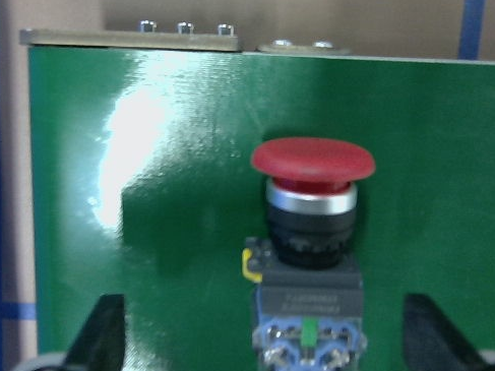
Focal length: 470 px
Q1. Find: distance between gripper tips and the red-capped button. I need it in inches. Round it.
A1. 2 inches

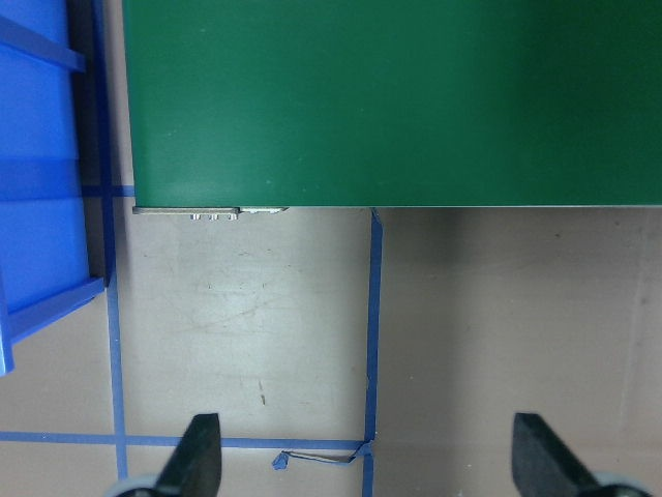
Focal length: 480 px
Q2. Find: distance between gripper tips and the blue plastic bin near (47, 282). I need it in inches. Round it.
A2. 12 inches

